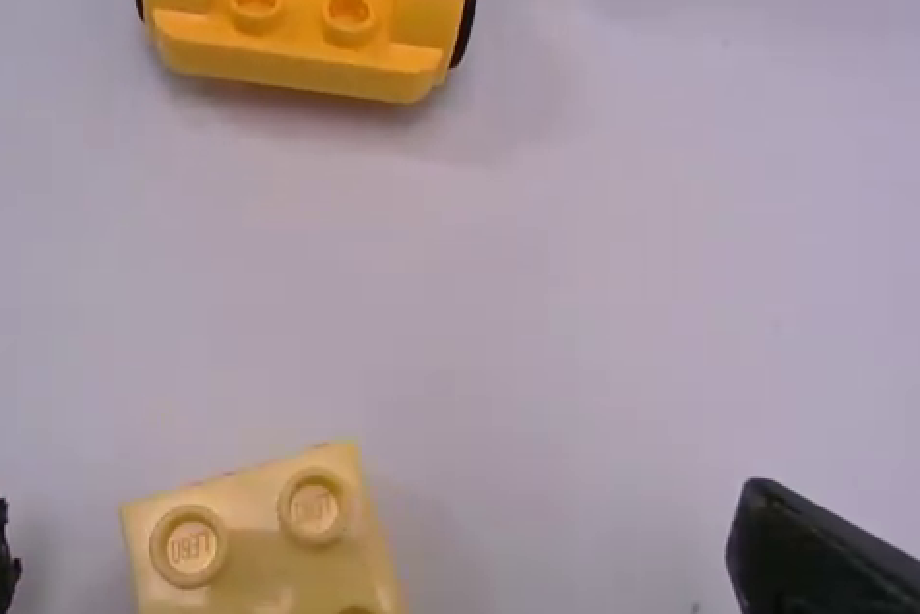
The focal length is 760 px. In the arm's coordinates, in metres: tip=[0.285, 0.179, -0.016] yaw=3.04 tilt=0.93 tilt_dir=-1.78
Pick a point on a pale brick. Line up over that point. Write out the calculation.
Pale brick: at (266, 560)
Where the gripper would land: (365, 533)
Gap right in the picture ≈ -0.013 m
Gap up in the picture ≈ -0.004 m
Picture right, in the arm's axes = (cos(yaw), sin(yaw)) = (cos(3.04), sin(3.04)) = (-0.995, 0.101)
Picture up, in the arm's axes = (-sin(yaw), cos(yaw)) = (-0.101, -0.995)
Move = gap right × picture right + gap up × picture up = -0.013 × (-0.995, 0.101) + (-0.004) × (-0.101, -0.995) = (0.013, 0.003) m
New position = tip + move = (0.285, 0.179) + (0.013, 0.003) = (0.298, 0.182) m
Length of the move = √(0.013² + 0.003²) = 0.013 m
Already lined up (within 0.02 m)? 0.013 < 0.02, so yes
